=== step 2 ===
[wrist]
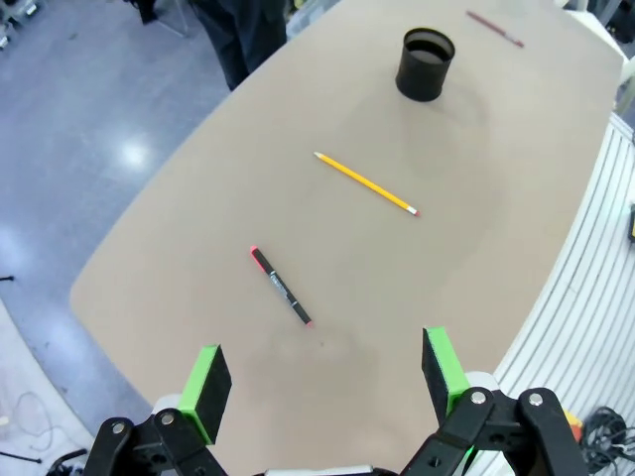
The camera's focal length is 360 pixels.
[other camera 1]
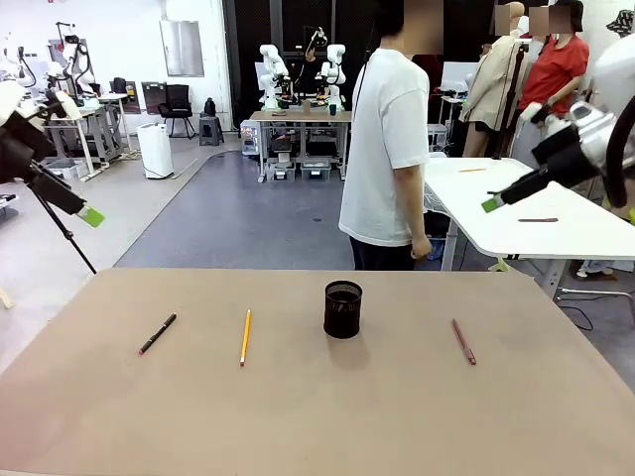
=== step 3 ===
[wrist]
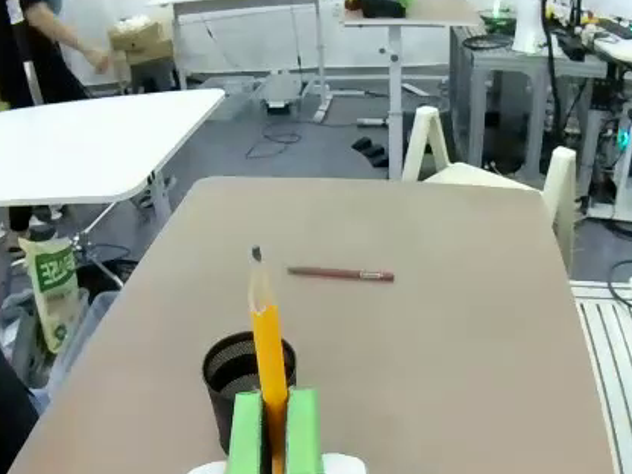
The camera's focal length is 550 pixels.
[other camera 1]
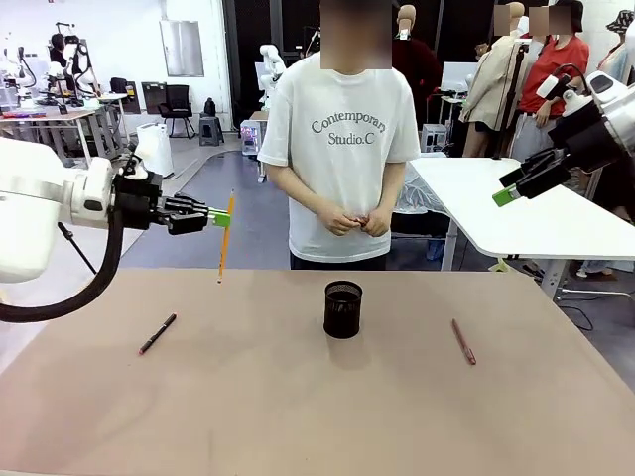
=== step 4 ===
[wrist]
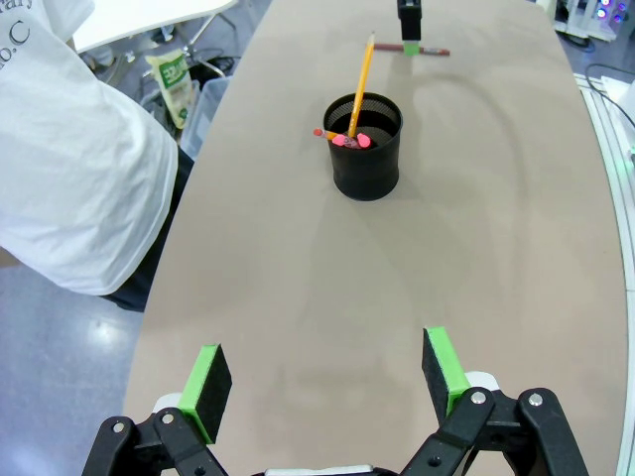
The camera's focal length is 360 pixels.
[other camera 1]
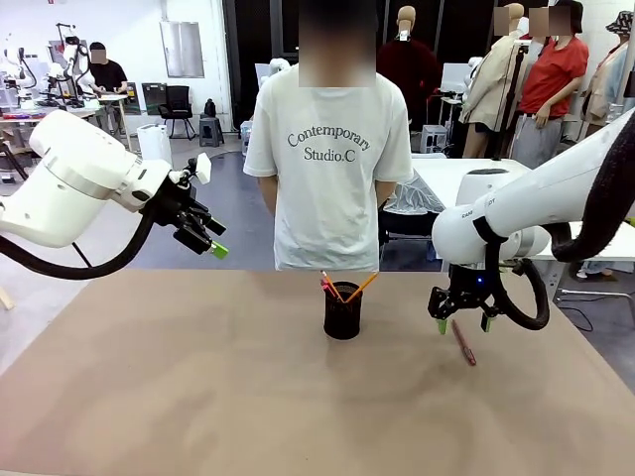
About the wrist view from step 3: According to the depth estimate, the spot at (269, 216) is 86 cm from the camera.
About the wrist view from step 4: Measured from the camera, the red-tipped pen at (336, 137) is 33 cm away.
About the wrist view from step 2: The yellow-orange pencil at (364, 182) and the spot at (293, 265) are 16 cm apart.
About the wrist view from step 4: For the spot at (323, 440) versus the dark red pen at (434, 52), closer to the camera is the spot at (323, 440).
